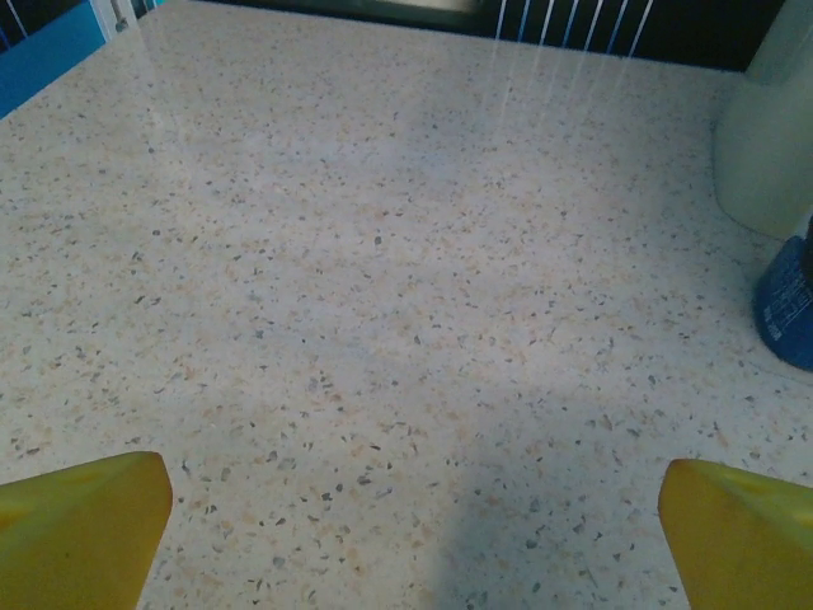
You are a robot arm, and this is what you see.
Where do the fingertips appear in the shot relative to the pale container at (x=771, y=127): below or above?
Below
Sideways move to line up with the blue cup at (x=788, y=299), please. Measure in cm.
14 centimeters to the right
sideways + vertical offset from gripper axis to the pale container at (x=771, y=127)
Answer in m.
0.16 meters to the right; 0.04 meters up
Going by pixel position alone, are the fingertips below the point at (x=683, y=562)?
No
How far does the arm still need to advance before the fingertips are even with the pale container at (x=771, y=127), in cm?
Roughly 17 centimeters
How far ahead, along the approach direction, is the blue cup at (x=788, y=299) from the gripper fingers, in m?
Roughly 0.10 meters
